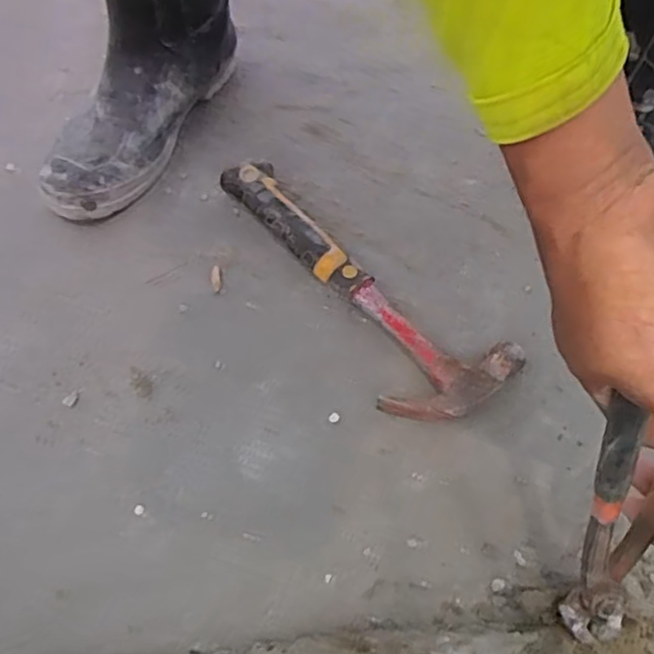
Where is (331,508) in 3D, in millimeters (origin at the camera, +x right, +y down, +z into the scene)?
(3, 119, 421)

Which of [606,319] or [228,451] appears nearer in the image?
[606,319]

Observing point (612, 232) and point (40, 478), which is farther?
point (40, 478)

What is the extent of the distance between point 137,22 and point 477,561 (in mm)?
457

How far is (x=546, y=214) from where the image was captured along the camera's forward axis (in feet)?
0.840

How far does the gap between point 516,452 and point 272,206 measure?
0.854 ft

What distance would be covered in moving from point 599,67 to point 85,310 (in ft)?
1.337

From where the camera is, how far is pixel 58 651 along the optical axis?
37.9 cm

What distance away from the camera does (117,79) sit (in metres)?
0.526

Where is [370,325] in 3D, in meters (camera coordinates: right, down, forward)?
(0.033, -0.001, 0.483)

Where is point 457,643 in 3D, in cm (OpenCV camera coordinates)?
(7.3, 17.7, 35.8)

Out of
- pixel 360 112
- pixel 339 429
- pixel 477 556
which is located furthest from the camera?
pixel 360 112

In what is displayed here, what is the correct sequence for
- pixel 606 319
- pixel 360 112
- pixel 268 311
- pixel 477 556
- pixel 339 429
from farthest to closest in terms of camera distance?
pixel 360 112 → pixel 268 311 → pixel 339 429 → pixel 477 556 → pixel 606 319

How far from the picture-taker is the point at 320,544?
1.348ft

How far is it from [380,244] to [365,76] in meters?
0.193

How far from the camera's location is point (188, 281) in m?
0.513

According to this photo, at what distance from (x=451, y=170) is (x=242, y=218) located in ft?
0.601

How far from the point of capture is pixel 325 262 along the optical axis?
0.486m

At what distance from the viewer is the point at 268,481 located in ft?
1.414

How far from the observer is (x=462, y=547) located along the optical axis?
0.405 metres

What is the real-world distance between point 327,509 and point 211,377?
0.419 feet

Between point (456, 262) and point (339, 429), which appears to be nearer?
point (339, 429)

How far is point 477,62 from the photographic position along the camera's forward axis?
241mm
